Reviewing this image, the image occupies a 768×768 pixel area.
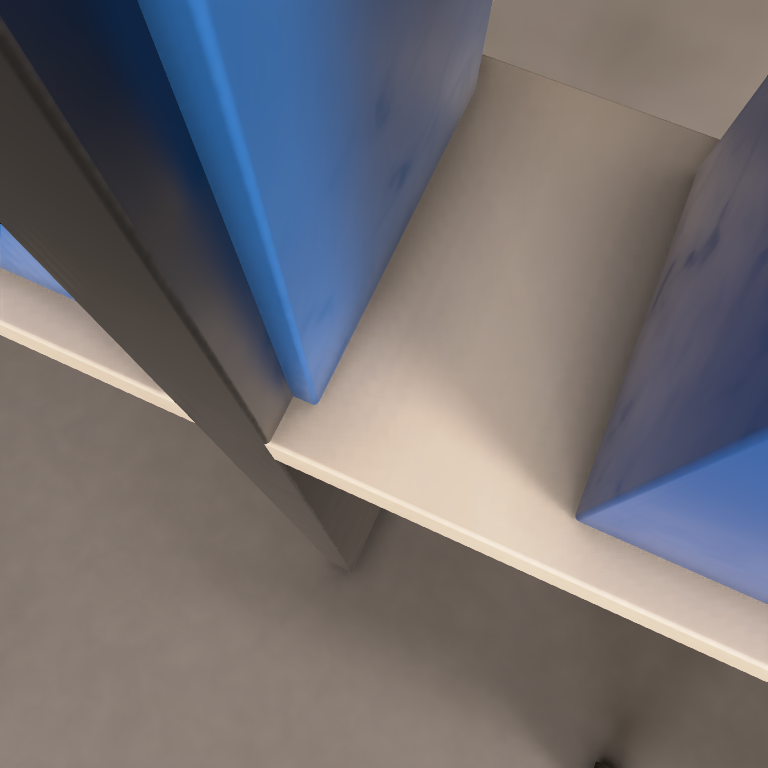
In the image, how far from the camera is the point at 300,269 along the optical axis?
165mm

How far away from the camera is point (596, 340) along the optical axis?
262 mm

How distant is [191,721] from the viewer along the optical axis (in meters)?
1.058

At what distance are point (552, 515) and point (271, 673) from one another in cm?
96.6

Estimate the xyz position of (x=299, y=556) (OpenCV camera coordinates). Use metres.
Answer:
(-0.141, 0.288, 1.138)

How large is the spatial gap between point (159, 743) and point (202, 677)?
110mm

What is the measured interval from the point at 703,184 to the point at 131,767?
113.9 cm

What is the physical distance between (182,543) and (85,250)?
109.5 centimetres

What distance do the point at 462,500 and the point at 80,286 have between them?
0.478 feet

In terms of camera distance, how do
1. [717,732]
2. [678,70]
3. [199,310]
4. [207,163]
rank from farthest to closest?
1. [717,732]
2. [678,70]
3. [199,310]
4. [207,163]

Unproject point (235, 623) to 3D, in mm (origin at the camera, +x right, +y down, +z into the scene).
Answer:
(-241, 388, 1104)

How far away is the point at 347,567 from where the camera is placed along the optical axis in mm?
1018

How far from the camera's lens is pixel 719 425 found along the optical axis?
144mm

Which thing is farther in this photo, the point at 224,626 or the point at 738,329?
the point at 224,626

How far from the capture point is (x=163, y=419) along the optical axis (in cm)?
120.9

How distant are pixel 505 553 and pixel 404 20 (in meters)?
0.170

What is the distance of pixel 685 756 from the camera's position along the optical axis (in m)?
1.051

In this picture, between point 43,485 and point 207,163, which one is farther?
point 43,485

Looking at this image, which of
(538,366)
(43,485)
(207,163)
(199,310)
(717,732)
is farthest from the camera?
(43,485)

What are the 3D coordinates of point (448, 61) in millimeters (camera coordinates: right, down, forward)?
(21, -107, 225)

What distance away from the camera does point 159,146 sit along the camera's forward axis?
0.106 metres

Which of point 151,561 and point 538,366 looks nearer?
point 538,366

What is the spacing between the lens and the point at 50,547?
1.138 metres
